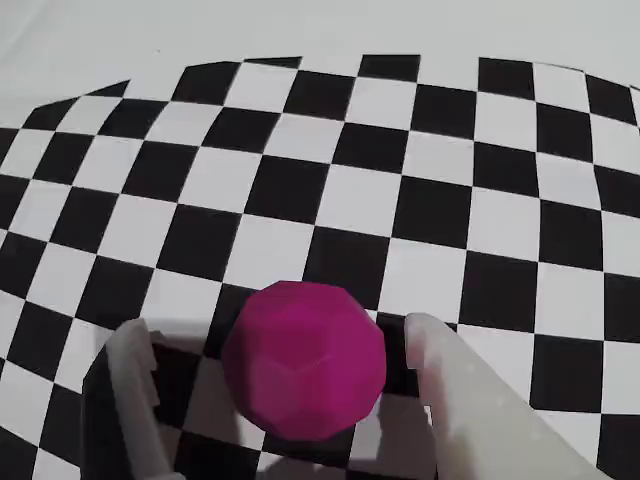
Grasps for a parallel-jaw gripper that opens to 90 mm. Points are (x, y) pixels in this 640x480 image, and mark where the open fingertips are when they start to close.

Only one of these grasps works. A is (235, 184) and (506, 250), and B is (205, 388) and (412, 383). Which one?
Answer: B

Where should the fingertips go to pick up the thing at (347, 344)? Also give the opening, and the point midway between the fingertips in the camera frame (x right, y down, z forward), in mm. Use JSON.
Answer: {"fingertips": [[190, 411], [425, 335]], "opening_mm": 56, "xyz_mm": [-11, 31, 117]}

